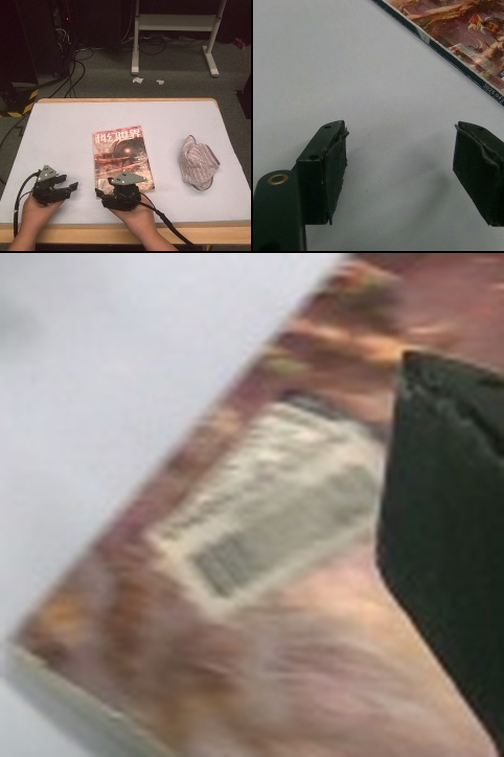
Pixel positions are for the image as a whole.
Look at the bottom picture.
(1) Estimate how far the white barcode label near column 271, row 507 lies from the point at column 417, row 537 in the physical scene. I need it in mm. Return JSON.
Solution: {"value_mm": 58}
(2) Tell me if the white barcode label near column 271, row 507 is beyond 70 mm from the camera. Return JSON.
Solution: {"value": true}
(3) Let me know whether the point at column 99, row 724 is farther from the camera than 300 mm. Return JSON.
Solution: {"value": false}
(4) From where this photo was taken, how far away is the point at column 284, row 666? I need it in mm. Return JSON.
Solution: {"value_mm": 143}
